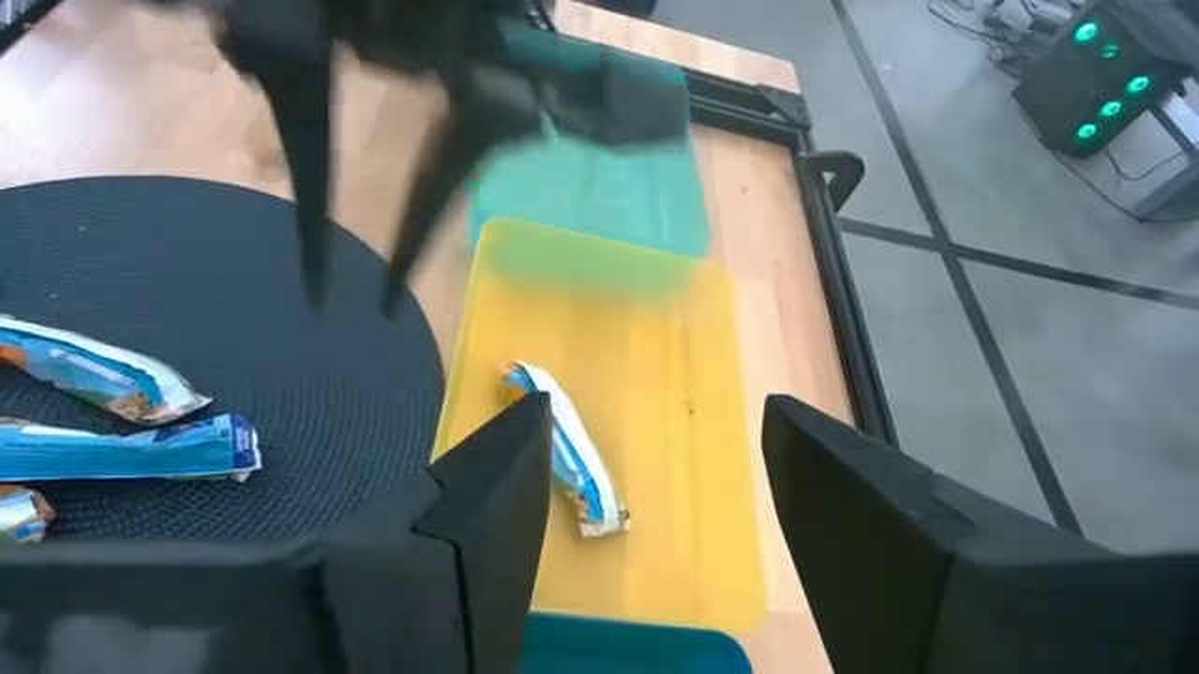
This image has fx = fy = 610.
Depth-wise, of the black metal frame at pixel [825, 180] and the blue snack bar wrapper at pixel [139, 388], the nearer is the blue snack bar wrapper.
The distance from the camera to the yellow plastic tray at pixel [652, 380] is 46.3 centimetres.
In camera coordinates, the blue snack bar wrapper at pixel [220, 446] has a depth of 33.1 centimetres.
